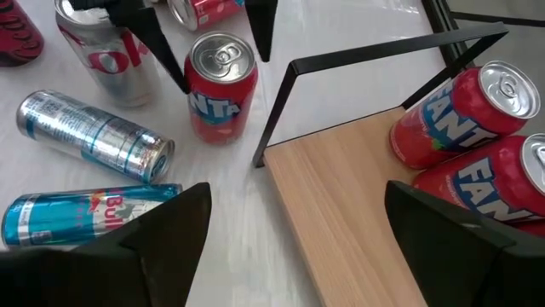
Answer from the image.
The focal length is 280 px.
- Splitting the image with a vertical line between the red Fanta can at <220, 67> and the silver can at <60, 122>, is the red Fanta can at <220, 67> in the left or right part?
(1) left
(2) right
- 2
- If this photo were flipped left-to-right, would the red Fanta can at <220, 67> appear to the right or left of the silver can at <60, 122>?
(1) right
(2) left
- 2
